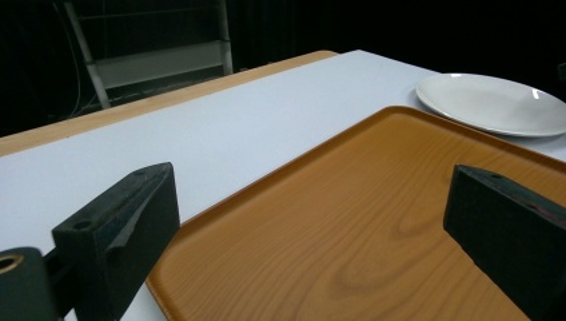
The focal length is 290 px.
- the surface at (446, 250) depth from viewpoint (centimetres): 22.4
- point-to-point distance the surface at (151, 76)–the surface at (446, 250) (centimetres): 175.3
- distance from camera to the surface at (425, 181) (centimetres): 29.1
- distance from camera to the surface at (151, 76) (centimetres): 164.1
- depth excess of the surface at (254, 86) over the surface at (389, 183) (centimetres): 20.3
